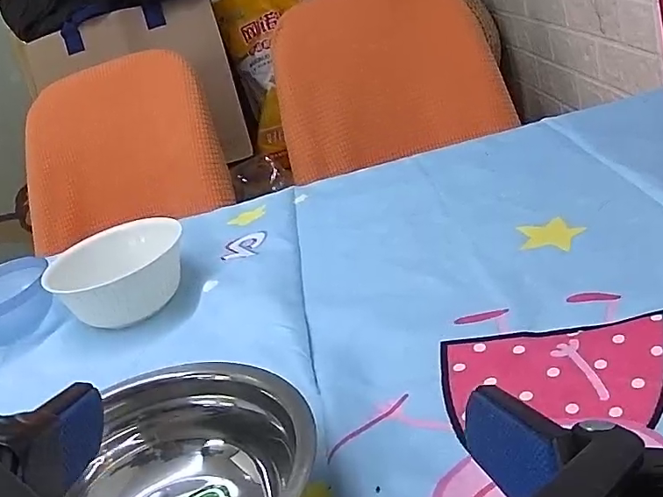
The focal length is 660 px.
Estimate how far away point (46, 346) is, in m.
0.47
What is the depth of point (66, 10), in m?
1.23
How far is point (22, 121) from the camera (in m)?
1.53
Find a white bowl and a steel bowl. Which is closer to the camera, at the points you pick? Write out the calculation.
White bowl: at (115, 288), depth ≈ 42.9 cm
Steel bowl: at (203, 463), depth ≈ 29.0 cm
Comparison: 29.0 < 42.9
Closer: steel bowl
